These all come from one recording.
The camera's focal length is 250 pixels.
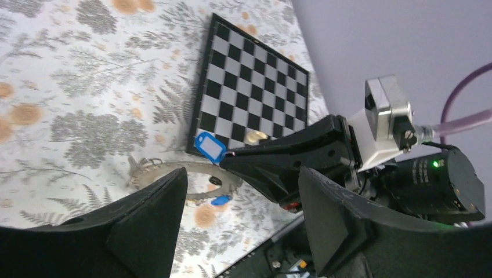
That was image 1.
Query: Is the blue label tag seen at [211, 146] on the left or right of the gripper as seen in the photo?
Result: left
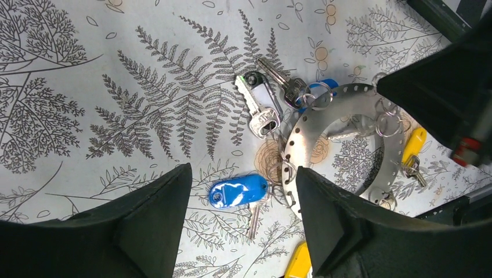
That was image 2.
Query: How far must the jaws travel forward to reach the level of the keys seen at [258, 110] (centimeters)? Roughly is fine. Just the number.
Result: 6
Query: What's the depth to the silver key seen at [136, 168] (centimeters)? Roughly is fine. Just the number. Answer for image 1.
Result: 40
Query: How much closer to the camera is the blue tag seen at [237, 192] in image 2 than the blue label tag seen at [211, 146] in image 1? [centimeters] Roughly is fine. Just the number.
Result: 7
